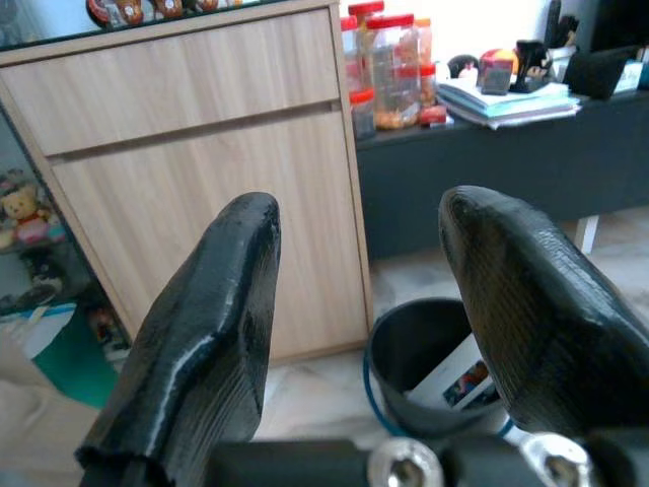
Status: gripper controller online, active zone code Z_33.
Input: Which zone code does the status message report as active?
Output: Z_33
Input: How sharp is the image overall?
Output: Somewhat soft and blurry
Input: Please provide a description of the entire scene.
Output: The photo shows an indoor room viewed between two black gripper fingers, with a light wooden cabinet on the left and a dark, low unit on the right. Red-lidded clear jars, a stack of papers and assorted small items rest on the dark unit. A black bin containing a few discarded items stands on the pale floor, and a shelf with a teddy bear is visible at the left edge.
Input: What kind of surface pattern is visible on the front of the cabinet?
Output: Light wood grain
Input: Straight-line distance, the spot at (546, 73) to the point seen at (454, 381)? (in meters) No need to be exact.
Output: 0.72 m
